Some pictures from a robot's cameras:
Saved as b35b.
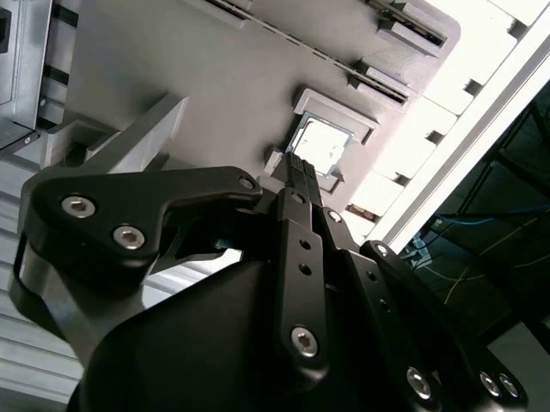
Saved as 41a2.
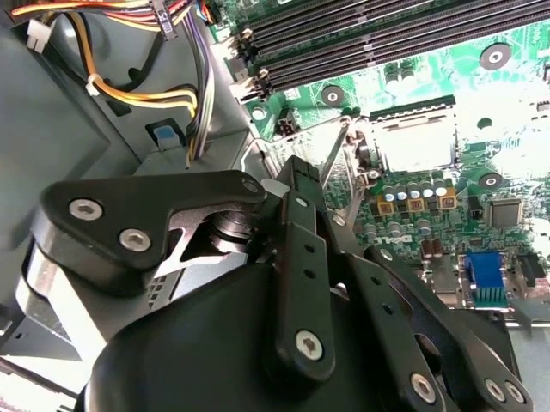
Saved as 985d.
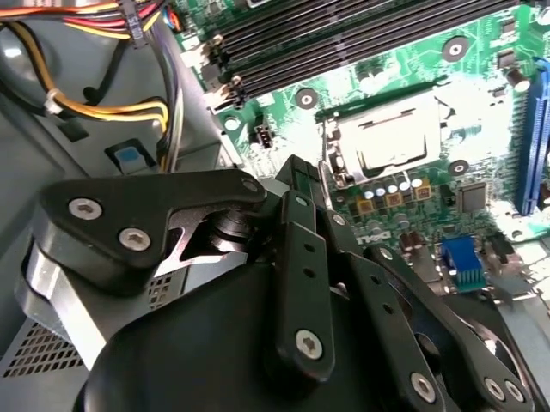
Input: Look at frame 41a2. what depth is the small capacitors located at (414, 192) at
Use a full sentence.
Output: The z-distance from the camera to the small capacitors located at (414, 192) is 205 mm.
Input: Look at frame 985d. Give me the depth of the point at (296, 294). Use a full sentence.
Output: The z-distance from the camera to the point at (296, 294) is 74 mm.
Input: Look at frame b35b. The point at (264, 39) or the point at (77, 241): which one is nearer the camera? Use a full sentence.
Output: The point at (264, 39) and the point at (77, 241) differ in depth, and the closer of them is the point at (77, 241).
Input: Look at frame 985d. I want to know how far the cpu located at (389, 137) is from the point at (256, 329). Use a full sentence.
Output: Going straight from the cpu located at (389, 137) to the point at (256, 329) covers 151 mm.
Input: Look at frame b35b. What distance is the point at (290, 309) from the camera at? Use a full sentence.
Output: Relative to the camera, the point at (290, 309) sits at a depth of 71 mm.
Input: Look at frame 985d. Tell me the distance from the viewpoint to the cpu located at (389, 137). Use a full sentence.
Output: In camera coordinates, the cpu located at (389, 137) has a depth of 189 mm.
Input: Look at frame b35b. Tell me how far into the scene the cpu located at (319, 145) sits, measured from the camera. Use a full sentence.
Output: The camera is separated from the cpu located at (319, 145) by 234 mm.
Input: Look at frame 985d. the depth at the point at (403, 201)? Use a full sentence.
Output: The distance from the camera to the point at (403, 201) is 229 mm.
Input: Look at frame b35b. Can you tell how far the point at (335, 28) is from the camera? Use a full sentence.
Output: The depth at the point at (335, 28) is 209 mm.
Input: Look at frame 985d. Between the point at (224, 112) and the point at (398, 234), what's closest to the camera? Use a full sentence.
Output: Looking at the point at (224, 112) and the point at (398, 234), the camera sits closer to the point at (224, 112).
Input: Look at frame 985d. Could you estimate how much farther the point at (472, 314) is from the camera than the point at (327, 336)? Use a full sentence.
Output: The distance from the camera to the point at (472, 314) exceeds that to the point at (327, 336) by 135 mm.
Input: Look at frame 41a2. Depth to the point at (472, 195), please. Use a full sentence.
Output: Looking through the camera, the point at (472, 195) is about 207 mm away.
